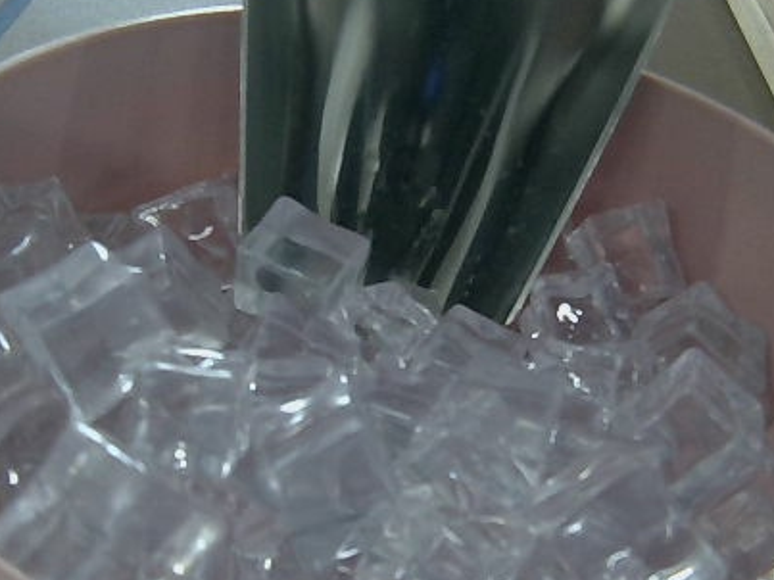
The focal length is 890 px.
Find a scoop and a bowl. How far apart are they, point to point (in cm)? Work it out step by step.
Scoop: pixel (363, 62), depth ≈ 22.3 cm
Bowl: pixel (123, 112), depth ≈ 21.3 cm
Offset across the image ≈ 5.9 cm
Depth offset = 22.3 - 21.3 = 1.0 cm
Straight-line distance = √(offset across the image² + depth offset²) = √(5.9² + 1.0²) = 6.0 cm
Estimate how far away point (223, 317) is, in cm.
20.3
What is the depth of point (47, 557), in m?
0.15
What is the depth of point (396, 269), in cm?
24.0
